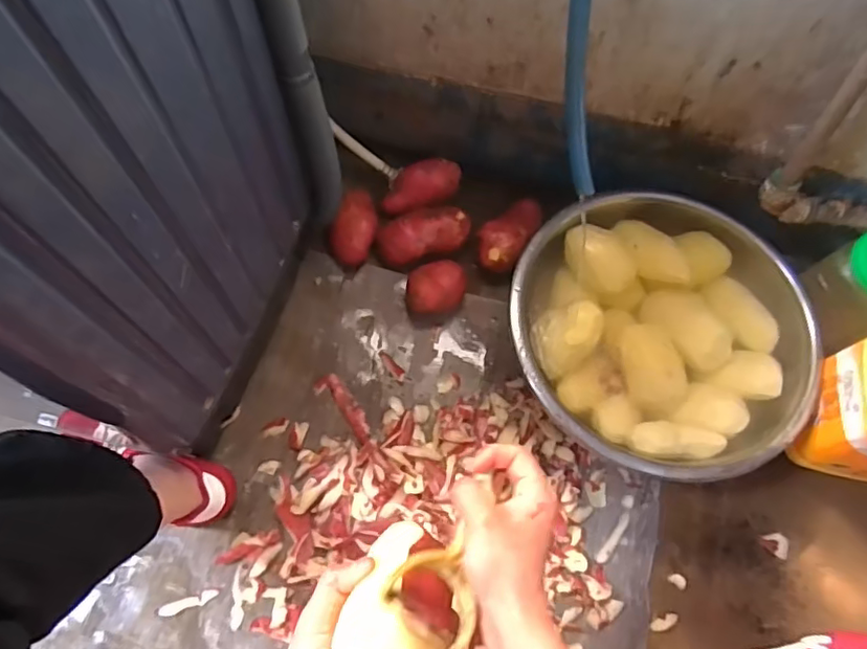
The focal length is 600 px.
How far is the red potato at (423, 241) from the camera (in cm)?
89.0
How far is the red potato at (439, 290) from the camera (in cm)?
85.7
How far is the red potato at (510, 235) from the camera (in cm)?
89.7
